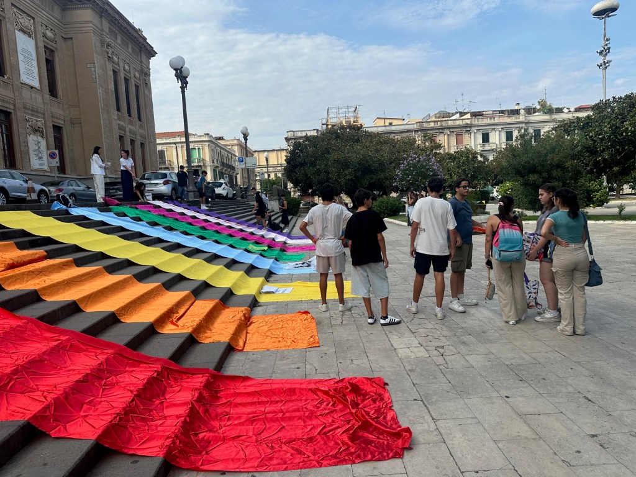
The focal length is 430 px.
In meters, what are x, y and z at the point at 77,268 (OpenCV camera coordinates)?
(-3.32, 0.41, 6.00)

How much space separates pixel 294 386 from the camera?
3.80m

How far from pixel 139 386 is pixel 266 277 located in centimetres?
583

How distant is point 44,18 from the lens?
22.4m

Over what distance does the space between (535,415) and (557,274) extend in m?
2.27

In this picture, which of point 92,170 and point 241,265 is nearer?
point 241,265

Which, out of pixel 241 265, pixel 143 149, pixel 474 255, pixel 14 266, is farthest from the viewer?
pixel 143 149

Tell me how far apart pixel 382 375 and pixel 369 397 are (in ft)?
1.83

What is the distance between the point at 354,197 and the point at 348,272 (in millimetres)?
3849

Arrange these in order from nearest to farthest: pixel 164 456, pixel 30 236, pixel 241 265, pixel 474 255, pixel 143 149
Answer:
pixel 164 456
pixel 30 236
pixel 241 265
pixel 474 255
pixel 143 149

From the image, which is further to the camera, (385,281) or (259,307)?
(259,307)

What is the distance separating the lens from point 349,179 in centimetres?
3416

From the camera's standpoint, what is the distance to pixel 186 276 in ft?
24.0

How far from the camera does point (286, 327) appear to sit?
18.6 feet

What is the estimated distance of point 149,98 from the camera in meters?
33.9

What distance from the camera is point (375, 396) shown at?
3.62 m

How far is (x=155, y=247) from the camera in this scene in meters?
8.55

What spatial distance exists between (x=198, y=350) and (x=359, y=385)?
187cm

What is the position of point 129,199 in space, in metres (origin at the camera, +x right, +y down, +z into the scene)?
(-6.04, -1.26, 13.92)

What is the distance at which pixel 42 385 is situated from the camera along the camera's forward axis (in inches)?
122

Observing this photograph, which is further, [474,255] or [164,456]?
[474,255]

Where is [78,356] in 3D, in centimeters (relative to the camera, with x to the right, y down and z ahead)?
(-202, 99, 366)

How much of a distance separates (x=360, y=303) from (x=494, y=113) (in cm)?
7245
